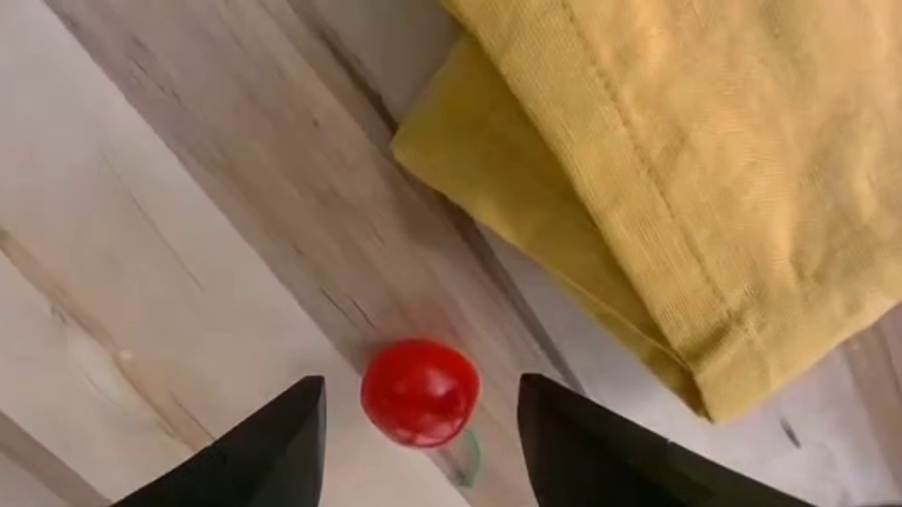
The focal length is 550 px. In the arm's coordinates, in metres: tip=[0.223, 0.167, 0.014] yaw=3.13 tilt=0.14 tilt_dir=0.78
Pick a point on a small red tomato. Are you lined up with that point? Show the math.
Small red tomato: pixel (421, 379)
Where the gripper would land: (430, 373)
Error right in the picture: about -0.002 m
Error up in the picture: about -0.001 m
Picture right, in the arm's axes = (cos(yaw), sin(yaw)) = (cos(3.13), sin(3.13)) = (-1.000, 0.012)
Picture up, in the arm's axes = (-sin(yaw), cos(yaw)) = (-0.012, -1.000)
Move = error right * picture right + error up * picture up = -0.002 * (-1.000, 0.012) + (-0.001) * (-0.012, -1.000) = (0.002, 0.001) m
Goal = tip + move = (0.223, 0.167) + (0.002, 0.001) = (0.225, 0.168) m
Length of the move = sqrt(0.002^2 + 0.001^2) = 0.002 m
Lined up (within 0.02 m)? 0.002 < 0.02, so yes
